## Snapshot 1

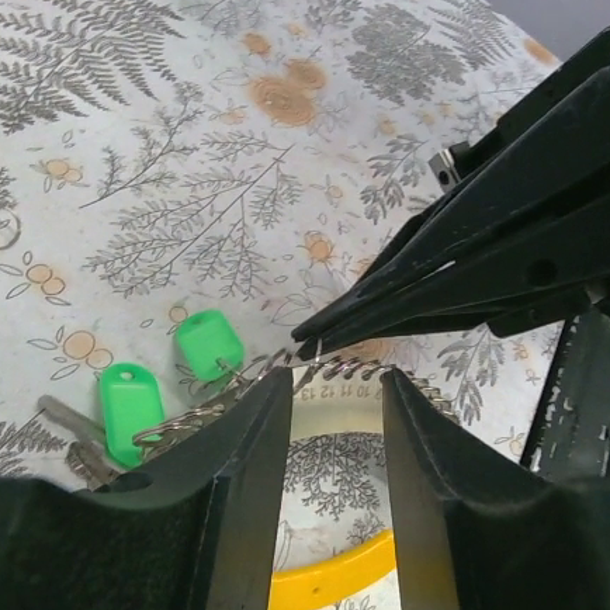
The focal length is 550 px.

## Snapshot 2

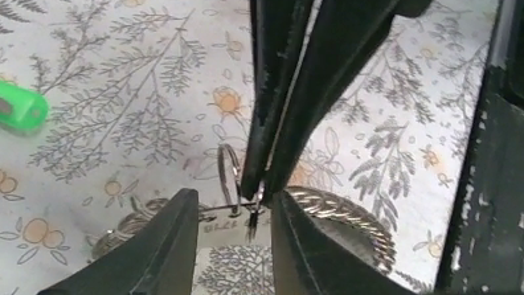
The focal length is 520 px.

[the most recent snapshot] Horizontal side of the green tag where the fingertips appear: right
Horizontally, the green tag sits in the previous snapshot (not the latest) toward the left.
